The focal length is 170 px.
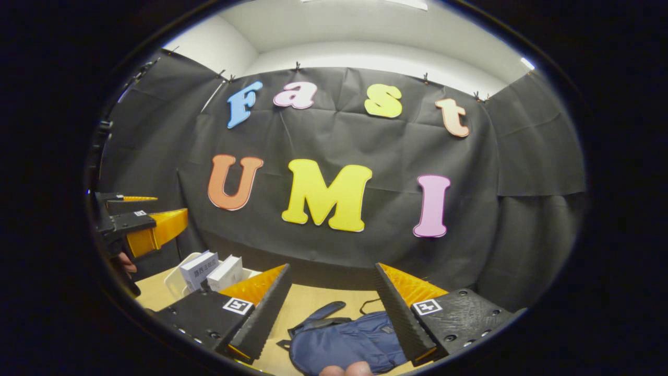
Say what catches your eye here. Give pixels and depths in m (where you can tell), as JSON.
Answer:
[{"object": "wooden table", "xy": [313, 300], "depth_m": 0.636}, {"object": "dark blue schoolbag", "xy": [347, 342]}]

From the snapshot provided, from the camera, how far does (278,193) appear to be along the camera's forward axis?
0.758 meters

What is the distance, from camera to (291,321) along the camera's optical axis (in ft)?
1.525

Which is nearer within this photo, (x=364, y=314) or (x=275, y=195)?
(x=364, y=314)

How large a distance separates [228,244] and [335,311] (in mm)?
641

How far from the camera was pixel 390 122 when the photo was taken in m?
0.679

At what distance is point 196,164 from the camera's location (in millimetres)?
767

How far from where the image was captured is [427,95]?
652 mm

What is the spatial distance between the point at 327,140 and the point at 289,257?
63.3cm

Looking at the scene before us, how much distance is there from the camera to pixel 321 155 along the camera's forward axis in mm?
729

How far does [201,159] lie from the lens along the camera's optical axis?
2.508 ft

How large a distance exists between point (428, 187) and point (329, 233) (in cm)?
47.8

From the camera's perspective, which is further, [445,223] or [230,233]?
[230,233]

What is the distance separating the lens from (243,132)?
74.4cm

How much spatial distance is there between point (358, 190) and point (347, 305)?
0.568m

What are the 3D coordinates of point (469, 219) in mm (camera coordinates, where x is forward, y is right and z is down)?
(596, 634, 79)

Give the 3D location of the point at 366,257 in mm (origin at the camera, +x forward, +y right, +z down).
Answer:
(698, 152, 257)
